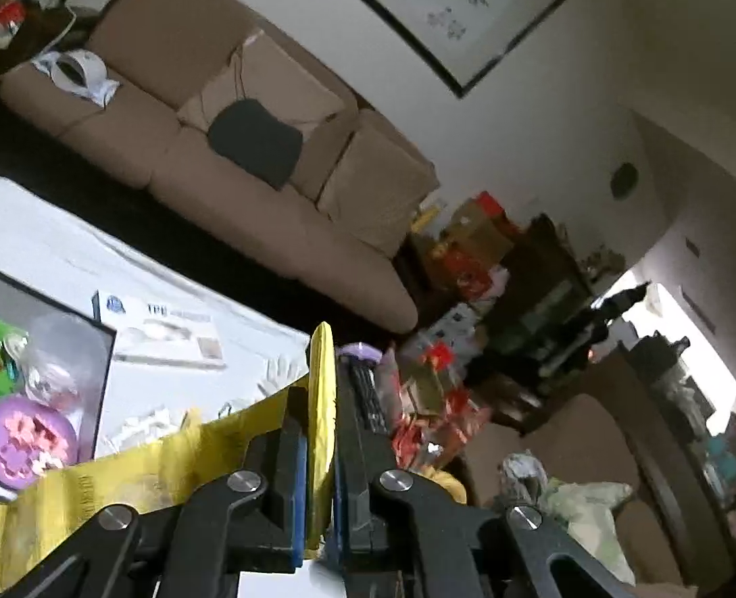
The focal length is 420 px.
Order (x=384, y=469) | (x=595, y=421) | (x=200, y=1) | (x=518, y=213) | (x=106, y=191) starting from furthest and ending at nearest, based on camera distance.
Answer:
(x=518, y=213)
(x=595, y=421)
(x=200, y=1)
(x=106, y=191)
(x=384, y=469)

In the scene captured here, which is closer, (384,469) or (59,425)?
(384,469)

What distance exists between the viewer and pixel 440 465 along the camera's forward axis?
88.3 cm

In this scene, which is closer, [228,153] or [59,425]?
[59,425]

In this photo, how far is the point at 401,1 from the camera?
1647mm

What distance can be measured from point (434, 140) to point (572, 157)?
43.40 inches

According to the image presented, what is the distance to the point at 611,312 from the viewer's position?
310.3cm

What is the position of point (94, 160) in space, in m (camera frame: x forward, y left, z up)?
(0.993, 0.801, 0.417)

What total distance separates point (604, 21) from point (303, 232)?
2.33m

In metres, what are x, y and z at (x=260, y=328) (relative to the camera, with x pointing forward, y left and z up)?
(0.933, 0.246, -0.067)

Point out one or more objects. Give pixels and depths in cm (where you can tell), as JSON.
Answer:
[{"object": "white box", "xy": [168, 334], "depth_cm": 70.2}, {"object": "clear tub", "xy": [64, 351]}, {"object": "yellow packet", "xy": [76, 498]}, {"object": "purple mould", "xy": [30, 441], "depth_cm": 37.9}]

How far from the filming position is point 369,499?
0.08 metres

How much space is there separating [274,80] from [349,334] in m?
1.11

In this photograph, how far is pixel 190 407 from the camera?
24.54 inches

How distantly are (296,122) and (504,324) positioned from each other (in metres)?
1.98

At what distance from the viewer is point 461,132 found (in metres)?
2.21

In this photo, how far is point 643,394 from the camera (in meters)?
1.78

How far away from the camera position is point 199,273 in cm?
134.9
